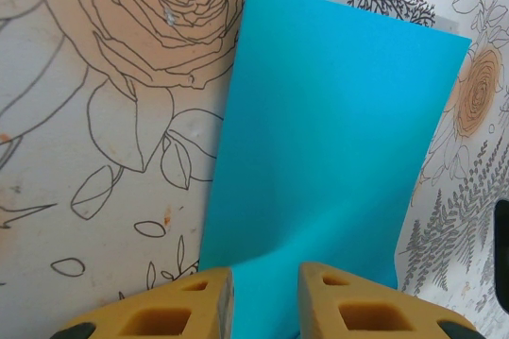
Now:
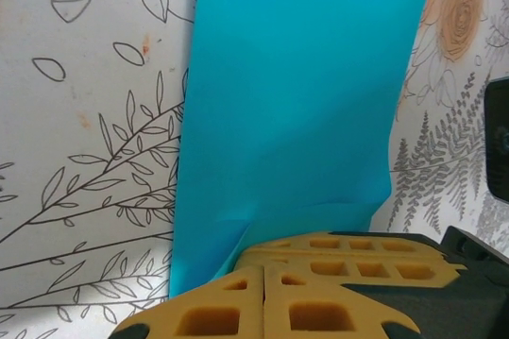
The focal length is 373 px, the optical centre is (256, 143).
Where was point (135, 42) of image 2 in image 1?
[157, 216]
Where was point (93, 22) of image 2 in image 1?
[113, 211]
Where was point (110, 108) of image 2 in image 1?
[131, 283]
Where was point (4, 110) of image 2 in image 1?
[21, 320]
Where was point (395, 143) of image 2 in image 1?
[408, 226]
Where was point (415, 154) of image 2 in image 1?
[428, 229]
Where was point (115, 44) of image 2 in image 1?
[136, 225]
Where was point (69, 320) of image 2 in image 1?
out of view
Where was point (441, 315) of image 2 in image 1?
out of view
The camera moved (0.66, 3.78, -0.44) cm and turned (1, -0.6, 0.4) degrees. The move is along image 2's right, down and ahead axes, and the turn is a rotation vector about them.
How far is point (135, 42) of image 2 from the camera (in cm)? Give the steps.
In image 1: (157, 216)
Lens distortion: small
Without the rotation = (157, 216) rotated by (-1, 0.6, -0.4) degrees = (161, 223)
Shift in y = 223 − 42 = 181 px
Pixels from centre = 223 − 143 = 80 px
Depth = (focal length × move down − pixels from centre × move ahead) ÷ shift = (373 × 3.78 − 80 × (-0.44)) ÷ 181 = (1409.94 − (-35.2)) ÷ 181 = 1445.14 ÷ 181 = 8.0 cm
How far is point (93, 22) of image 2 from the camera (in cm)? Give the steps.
In image 1: (113, 211)
Lens distortion: small
Without the rotation = (113, 211) rotated by (-1, 0.6, -0.4) degrees = (117, 218)
Shift in y = 218 − 22 = 196 px
Pixels from centre = 218 − 143 = 75 px
Depth = (focal length × move down − pixels from centre × move ahead) ÷ shift = (373 × 3.78 − 75 × (-0.44)) ÷ 196 = (1409.94 − (-33)) ÷ 196 = 1442.94 ÷ 196 = 7.4 cm
